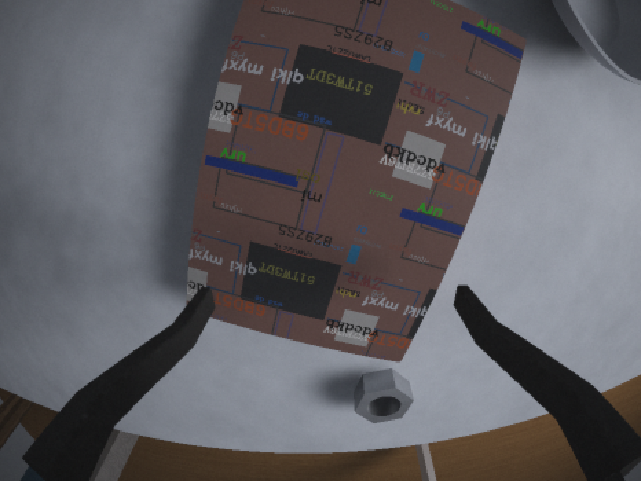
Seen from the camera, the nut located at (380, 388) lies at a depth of twenty centimetres.
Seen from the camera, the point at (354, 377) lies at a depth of twenty-two centimetres.
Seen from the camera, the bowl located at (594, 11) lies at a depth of eleven centimetres.
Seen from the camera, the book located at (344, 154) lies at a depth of fourteen centimetres.
